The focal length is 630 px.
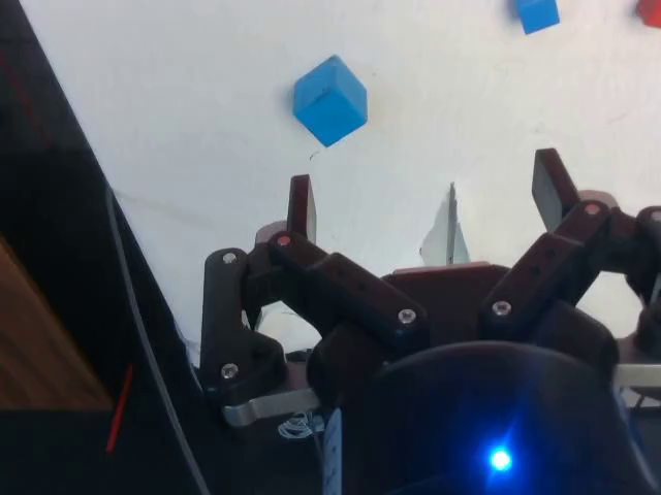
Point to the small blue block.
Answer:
(537, 15)

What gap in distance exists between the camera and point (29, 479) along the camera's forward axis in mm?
1564

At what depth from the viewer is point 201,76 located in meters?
0.59

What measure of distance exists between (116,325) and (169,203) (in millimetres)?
1241

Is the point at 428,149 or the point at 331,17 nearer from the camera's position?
the point at 331,17

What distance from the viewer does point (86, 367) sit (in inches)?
64.63

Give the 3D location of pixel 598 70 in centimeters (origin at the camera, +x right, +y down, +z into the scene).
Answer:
(24.2, -17.2, 57.7)

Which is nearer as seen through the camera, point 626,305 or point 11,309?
point 626,305

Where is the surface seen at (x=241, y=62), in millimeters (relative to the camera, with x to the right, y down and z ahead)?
(-83, -179, 576)

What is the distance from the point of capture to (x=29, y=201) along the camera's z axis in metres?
1.62

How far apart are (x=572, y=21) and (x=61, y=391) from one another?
1.60 meters

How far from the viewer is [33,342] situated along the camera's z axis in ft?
5.07

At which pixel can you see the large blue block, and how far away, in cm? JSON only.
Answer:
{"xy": [331, 100], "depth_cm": 54.7}

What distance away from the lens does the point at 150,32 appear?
555 mm

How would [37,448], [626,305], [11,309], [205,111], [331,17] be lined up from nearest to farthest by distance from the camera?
1. [331,17]
2. [205,111]
3. [626,305]
4. [11,309]
5. [37,448]

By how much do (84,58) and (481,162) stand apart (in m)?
0.40

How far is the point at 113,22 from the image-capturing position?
1.803 feet

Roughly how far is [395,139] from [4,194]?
1.32 m

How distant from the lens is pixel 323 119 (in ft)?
1.85
